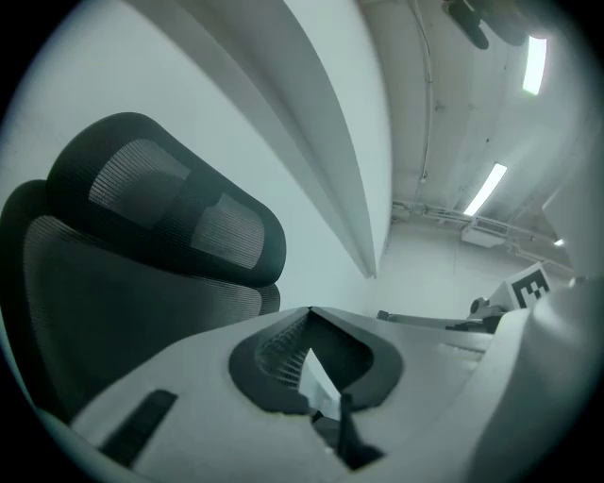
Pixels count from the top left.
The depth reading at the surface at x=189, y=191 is 18.0 centimeters.
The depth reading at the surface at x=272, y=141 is 36.6 centimeters.
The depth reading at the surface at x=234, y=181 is 29.9 centimeters.
